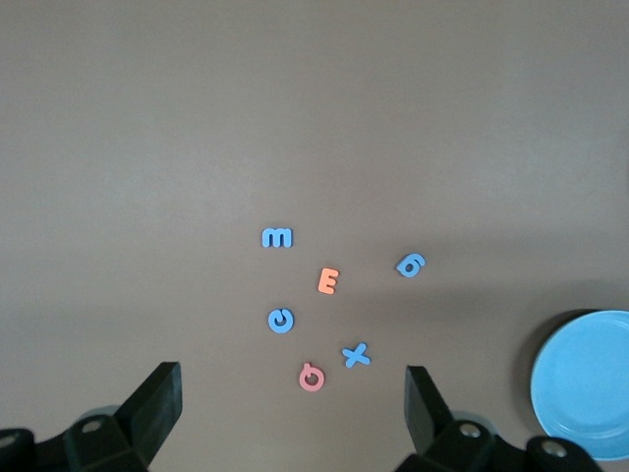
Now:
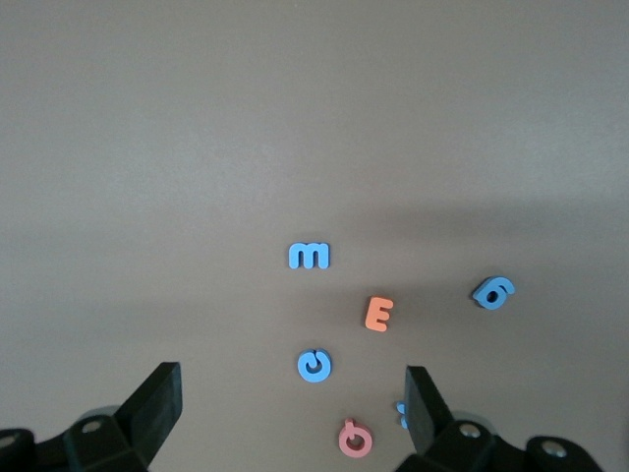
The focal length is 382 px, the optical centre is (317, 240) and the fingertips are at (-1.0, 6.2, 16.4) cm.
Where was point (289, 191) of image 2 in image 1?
[263, 190]
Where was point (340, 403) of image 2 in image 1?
[300, 349]
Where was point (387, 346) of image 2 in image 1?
[334, 305]
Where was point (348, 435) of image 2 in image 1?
[306, 373]
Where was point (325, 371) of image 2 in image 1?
[289, 324]
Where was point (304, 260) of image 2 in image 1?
[273, 241]
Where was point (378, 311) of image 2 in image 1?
[328, 278]
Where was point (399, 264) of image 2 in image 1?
[343, 243]
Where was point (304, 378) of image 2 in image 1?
[273, 330]
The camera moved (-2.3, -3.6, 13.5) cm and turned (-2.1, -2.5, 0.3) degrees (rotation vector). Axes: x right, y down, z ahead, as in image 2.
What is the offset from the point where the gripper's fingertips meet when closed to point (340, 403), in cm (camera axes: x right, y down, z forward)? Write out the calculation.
Same point in image 1: (300, 349)
Lens distortion: small
With the camera's turn undone = (300, 349) rotated by (2.1, 2.5, -0.3) degrees = (317, 334)
Parallax in y = 334 - 403 = -69 px
Pixels from centre = 334 - 240 = 94 px
Depth = (focal length * move down - pixels from centre * move ahead) / parallax = (382 * (-3.6) - 94 * 13.5) / (-69) = (-1375.2 - 1269) / (-69) = -2644.2 / (-69) = 38.3 cm
Right of the camera = (x - centre x) * depth / focal length = (340 - 317) * 38.3 / 382 = 2.3 cm
Down from the camera = (y - centre y) * depth / focal length = (403 - 240) * 38.3 / 382 = 16.3 cm
Offset = (right, down, depth) - fingertips = (2.3, 16.3, 38.3) - (-1.0, 6.2, 16.4) = (3.3, 10.1, 21.9) cm
Would the fingertips close on that exact spot? no
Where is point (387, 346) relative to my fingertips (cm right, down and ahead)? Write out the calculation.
Same point in image 1: (334, 305)
Lens distortion: small
With the camera's turn undone = (334, 305) rotated by (2.1, 2.5, -0.3) degrees = (351, 291)
Parallax in y = 291 - 346 = -55 px
Pixels from centre = 291 - 240 = 51 px
Depth = (focal length * move down - pixels from centre * move ahead) / parallax = (382 * (-3.6) - 51 * 13.5) / (-55) = (-1375.2 - 688.5) / (-55) = -2063.7 / (-55) = 37.5 cm
Right of the camera = (x - centre x) * depth / focal length = (387 - 317) * 37.5 / 382 = 6.9 cm
Down from the camera = (y - centre y) * depth / focal length = (346 - 240) * 37.5 / 382 = 10.4 cm
Offset = (right, down, depth) - fingertips = (6.9, 10.4, 37.5) - (-1.0, 6.2, 16.4) = (7.9, 4.2, 21.1) cm
Would the fingertips close on that exact spot? no
